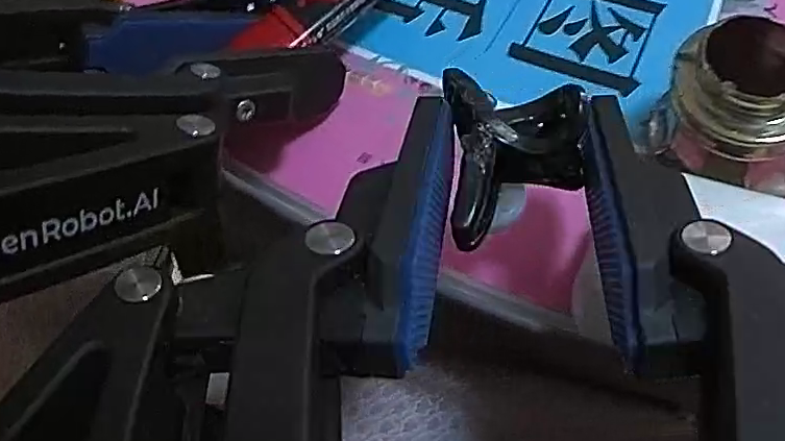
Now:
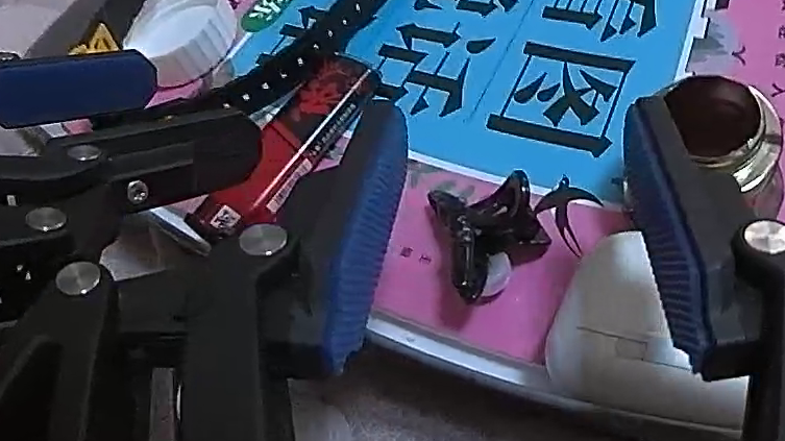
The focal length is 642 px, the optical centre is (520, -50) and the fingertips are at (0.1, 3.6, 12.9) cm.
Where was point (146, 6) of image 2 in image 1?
out of view
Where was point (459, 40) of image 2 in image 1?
out of view
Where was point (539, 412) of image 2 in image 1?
[555, 363]
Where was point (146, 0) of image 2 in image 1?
out of view
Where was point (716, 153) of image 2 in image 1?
[758, 97]
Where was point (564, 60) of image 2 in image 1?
out of view
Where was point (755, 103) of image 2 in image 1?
out of view
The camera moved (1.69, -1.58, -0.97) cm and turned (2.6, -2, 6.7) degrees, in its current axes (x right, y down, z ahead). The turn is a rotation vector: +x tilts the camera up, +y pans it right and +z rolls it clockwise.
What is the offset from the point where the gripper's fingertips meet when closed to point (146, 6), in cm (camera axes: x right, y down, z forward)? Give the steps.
Same point in image 1: out of view, so can't triangulate
Depth ≈ 23.6 cm
Right of the camera ≈ -15.7 cm
Down from the camera ≈ 2.3 cm
Offset = (right, down, depth) − fingertips = (-15.7, 2.3, 23.6) − (0.1, 3.6, 12.9) = (-15.8, -1.3, 10.7) cm
Between the fingers? no
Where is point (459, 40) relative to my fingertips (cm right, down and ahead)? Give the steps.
Same point in image 1: out of view, so can't triangulate
Depth ≈ 22.2 cm
Right of the camera = (x − centre x) × depth ÷ focal length = (459 − 520) × 22.2 ÷ 642 = -2.1 cm
Down from the camera = (y − centre y) × depth ÷ focal length = (40 − (-50)) × 22.2 ÷ 642 = 3.1 cm
Offset = (right, down, depth) − fingertips = (-2.1, 3.1, 22.2) − (0.1, 3.6, 12.9) = (-2.2, -0.5, 9.3) cm
Between the fingers? no
